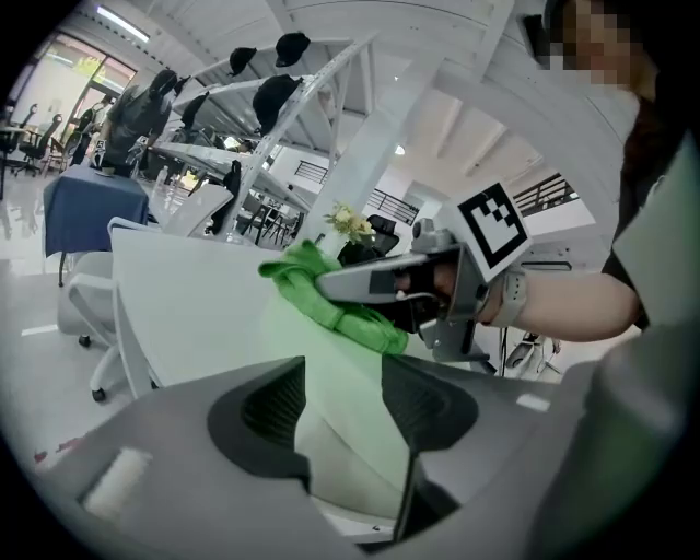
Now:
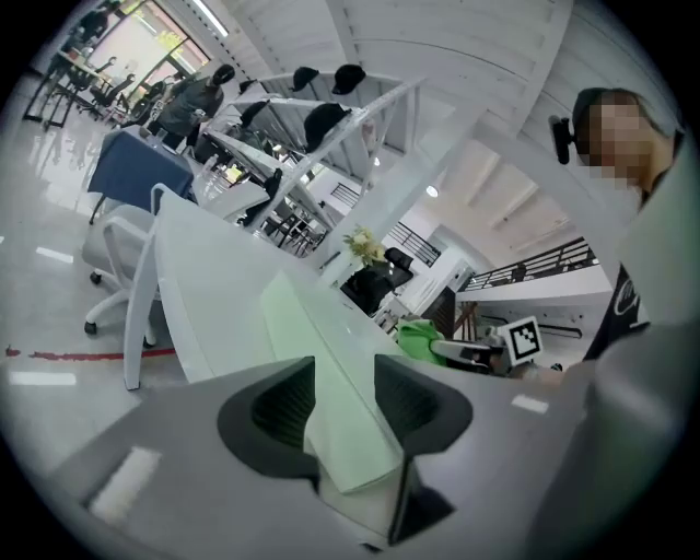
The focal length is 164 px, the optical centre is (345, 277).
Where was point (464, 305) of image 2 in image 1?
hidden
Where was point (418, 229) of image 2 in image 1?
[391, 190]
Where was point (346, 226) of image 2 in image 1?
[323, 205]
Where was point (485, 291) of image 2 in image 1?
hidden
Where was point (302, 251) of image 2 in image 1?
[280, 239]
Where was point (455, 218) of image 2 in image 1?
[427, 172]
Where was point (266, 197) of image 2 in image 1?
[229, 196]
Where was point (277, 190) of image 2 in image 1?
[239, 185]
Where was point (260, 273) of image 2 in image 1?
[251, 288]
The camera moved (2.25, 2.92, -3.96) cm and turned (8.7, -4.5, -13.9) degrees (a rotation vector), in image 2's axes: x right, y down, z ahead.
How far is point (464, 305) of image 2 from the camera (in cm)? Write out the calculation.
Match in image 1: hidden, so can't triangulate
Estimated depth ~ 485.8 cm
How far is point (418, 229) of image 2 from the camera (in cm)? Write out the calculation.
Match in image 1: (391, 190)
Lens distortion: too large to triangulate
Estimated depth ~ 643.4 cm
